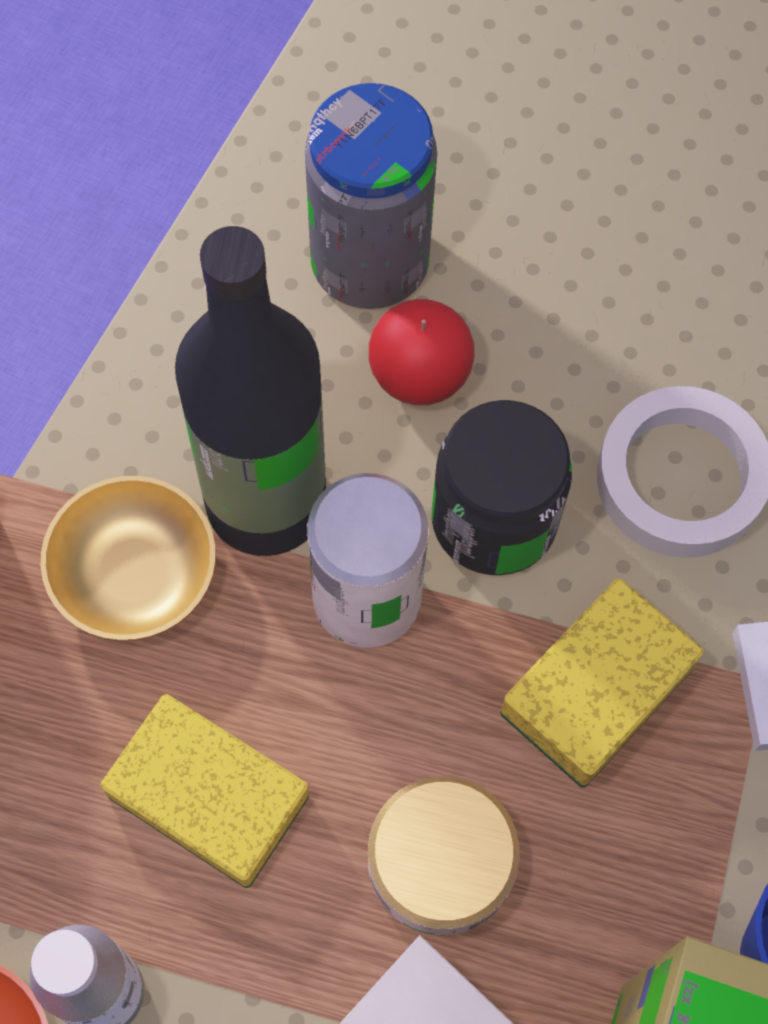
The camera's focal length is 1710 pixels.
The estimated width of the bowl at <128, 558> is 10.3 cm.
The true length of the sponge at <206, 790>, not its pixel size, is 10.3 cm.
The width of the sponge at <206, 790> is 6.8 cm.
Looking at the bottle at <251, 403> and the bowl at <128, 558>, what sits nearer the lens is the bottle.
